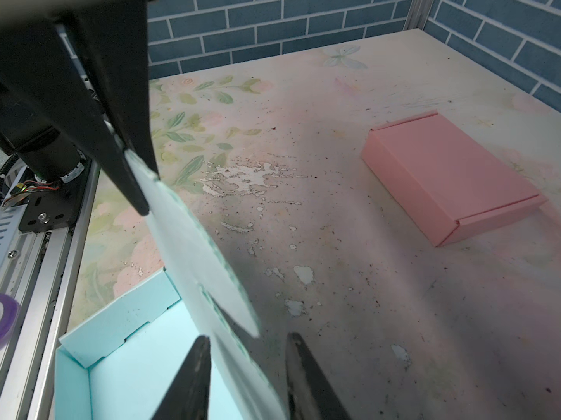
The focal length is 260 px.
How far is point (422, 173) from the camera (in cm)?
29.6
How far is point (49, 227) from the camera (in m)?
0.340
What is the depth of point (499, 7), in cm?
48.8
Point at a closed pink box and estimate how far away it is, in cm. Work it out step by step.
Pixel: (448, 176)
Opposite edges: (404, 210), (481, 146)
Apparent size = √((481 − 404)² + (210 − 146)²) = 100 px
Real size ≈ 11.7 cm
Depth = focal length × real size / apparent size = 260 × 11.7 / 100 = 30.4 cm
